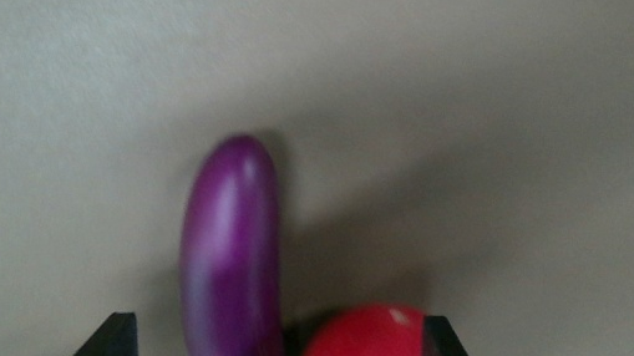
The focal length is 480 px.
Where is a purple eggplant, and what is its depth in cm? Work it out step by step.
Pixel: (228, 245)
Opposite edges: (181, 290), (278, 284)
Size in pixels = √((278 - 181)² + (290 - 284)²) = 97 px
True size ≈ 3.8 cm
Depth = focal length × true size / size in pixels = 480 × 3.8 / 97 = 18.8 cm
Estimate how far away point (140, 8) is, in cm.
20.2
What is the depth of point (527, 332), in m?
0.249
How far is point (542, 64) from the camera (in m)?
0.231
